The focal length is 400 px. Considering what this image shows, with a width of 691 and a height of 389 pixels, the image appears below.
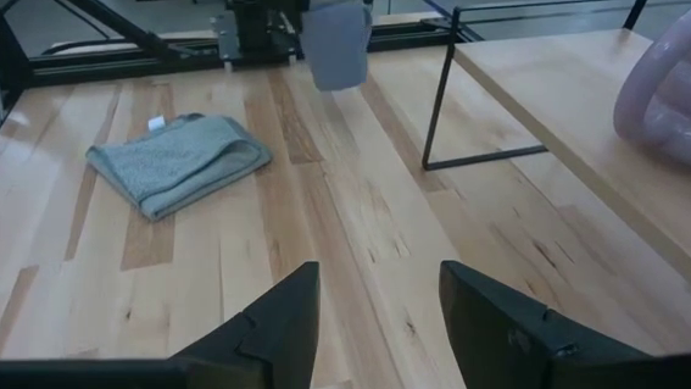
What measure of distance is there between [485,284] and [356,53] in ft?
1.51

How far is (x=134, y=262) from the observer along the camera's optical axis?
364 millimetres

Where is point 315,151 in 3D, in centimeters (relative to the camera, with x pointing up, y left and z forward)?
(5.3, 3.8, 49.7)

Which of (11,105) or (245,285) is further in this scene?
(11,105)

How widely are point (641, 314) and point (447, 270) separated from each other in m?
0.34

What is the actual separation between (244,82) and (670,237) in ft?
1.89

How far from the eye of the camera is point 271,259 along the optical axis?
37.0cm

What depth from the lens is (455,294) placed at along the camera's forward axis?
0.304 feet

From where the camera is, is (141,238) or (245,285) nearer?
(245,285)

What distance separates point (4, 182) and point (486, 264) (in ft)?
1.74

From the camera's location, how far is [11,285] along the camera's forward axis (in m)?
0.34

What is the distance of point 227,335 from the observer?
65 mm

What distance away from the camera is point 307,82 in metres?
0.63

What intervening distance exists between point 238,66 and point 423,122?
1.070 feet

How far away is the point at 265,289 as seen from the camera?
1.133 ft

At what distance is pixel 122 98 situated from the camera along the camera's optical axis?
0.59 meters

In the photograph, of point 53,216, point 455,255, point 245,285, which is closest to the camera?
point 245,285

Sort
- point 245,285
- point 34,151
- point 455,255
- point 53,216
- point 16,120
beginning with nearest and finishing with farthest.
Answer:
point 245,285
point 455,255
point 53,216
point 34,151
point 16,120

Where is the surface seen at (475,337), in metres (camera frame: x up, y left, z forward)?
(-0.030, -0.027, 0.082)

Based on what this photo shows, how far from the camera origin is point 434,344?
1.018 feet

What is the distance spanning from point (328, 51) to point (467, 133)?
21.0 cm

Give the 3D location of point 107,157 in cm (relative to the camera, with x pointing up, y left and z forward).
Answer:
(4.1, 26.9, 44.6)
